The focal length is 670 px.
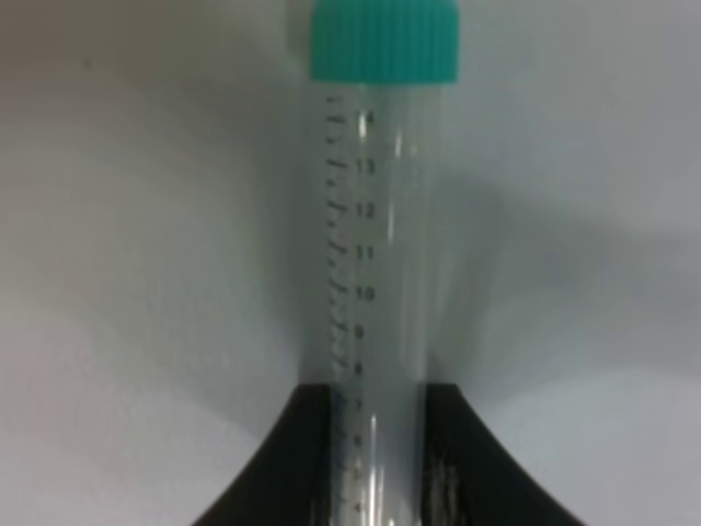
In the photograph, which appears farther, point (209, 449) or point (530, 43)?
point (209, 449)

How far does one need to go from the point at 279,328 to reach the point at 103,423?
43mm

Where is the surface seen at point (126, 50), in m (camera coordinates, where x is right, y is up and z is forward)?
(-0.041, 0.038, 0.121)

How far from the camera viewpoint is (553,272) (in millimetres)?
130

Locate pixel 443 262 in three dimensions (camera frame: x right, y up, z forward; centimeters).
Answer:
(1.7, 0.0, 12.7)

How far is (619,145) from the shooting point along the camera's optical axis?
123mm

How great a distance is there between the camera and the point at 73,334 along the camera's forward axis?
5.32 inches

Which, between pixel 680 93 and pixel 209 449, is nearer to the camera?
pixel 680 93

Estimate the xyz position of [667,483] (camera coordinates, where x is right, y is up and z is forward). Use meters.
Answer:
(0.066, -0.046, 0.141)

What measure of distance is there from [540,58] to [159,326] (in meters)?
0.088

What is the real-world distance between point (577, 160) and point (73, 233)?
9.7cm

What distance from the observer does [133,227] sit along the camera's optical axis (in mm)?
129

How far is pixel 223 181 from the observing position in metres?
0.126

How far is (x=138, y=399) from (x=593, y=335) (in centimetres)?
9.3

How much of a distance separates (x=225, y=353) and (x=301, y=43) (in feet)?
0.203

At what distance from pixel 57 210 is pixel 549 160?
0.307ft

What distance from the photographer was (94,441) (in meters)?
0.141

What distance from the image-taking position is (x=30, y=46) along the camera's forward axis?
0.121m

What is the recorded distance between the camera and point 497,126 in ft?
0.403

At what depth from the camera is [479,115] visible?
12.3cm
